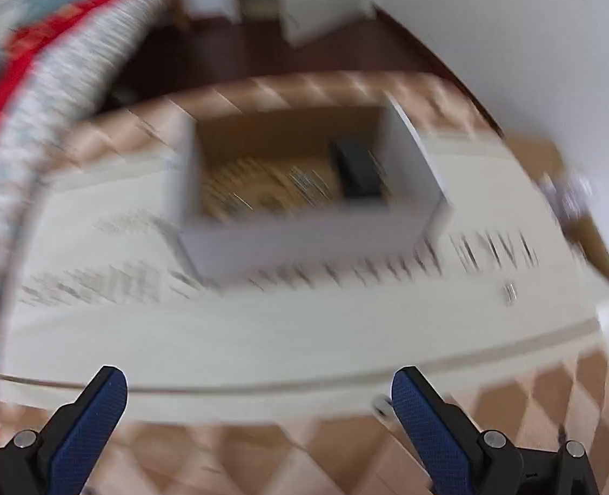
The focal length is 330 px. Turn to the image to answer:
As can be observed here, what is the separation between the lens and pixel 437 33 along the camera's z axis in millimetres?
1215

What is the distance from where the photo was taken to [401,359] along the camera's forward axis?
8.55 inches

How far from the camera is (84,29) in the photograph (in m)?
0.604

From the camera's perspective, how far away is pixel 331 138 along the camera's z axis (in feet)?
0.948

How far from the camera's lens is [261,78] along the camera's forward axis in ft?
4.109

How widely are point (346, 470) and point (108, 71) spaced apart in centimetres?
81.4

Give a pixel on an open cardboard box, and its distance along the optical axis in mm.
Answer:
[299, 235], 203 mm

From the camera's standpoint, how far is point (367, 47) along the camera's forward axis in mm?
1472

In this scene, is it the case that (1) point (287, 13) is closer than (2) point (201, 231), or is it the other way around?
(2) point (201, 231)

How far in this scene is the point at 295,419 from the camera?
7.61 inches

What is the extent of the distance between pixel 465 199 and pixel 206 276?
25.2 cm

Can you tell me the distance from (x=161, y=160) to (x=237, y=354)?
0.225 m

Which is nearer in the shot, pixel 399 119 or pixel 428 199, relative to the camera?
pixel 428 199

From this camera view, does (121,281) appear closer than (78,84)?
Yes

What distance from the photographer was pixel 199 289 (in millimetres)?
242

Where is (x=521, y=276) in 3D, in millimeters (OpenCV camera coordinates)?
(201, 22, 257)

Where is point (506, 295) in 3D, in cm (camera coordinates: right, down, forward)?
(17.5, 3.7, 24.6)

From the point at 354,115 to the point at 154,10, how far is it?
3.731 feet

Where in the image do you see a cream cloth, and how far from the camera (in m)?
(255, 338), 0.223 m
